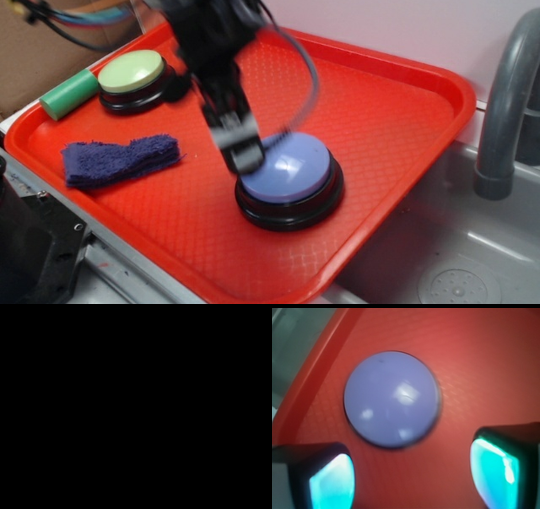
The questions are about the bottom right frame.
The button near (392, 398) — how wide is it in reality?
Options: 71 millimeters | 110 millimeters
71 millimeters

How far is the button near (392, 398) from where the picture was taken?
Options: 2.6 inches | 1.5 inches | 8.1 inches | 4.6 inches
4.6 inches

